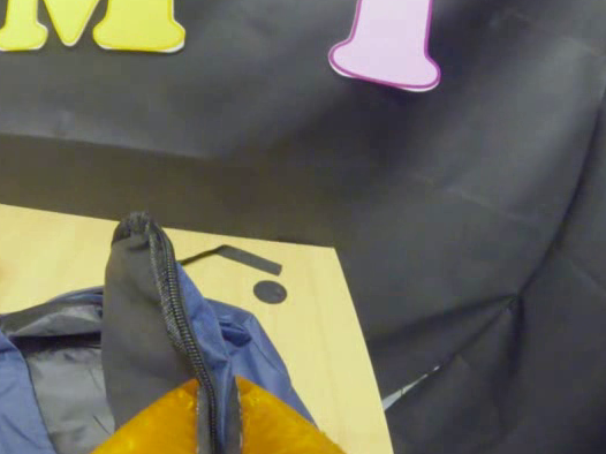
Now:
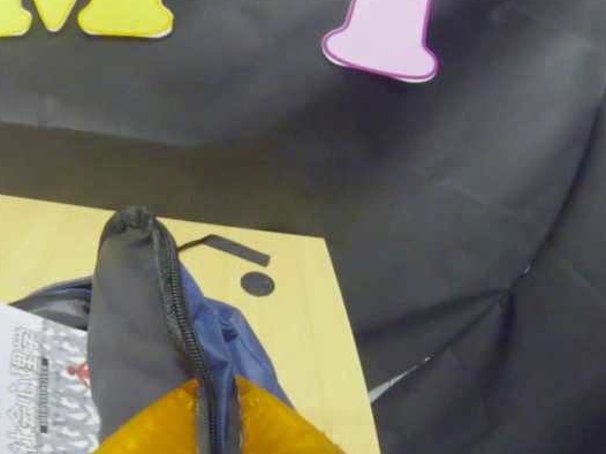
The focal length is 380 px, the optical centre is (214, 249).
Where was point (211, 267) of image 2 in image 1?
[224, 277]
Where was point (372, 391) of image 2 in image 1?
[386, 398]
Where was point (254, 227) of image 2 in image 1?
[266, 237]
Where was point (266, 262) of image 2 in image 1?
[278, 271]
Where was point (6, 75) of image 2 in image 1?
[22, 88]
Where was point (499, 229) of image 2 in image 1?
[506, 234]
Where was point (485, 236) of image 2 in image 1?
[493, 241]
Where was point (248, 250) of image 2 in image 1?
[260, 260]
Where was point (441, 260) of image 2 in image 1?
[450, 267]
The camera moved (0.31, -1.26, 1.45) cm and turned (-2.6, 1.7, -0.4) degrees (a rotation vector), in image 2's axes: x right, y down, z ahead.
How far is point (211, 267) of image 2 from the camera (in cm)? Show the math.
Same point in image 1: (224, 277)
Lens distortion: small
Without the rotation = (224, 277) rotated by (2.6, -1.7, 0.4) degrees = (213, 260)
Parallax in y = 260 - 267 = -7 px, too small to triangulate
Depth ≈ 64.8 cm
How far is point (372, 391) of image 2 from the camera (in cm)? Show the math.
Same point in image 1: (386, 398)
Lens distortion: too large to triangulate
Depth ≈ 91.2 cm
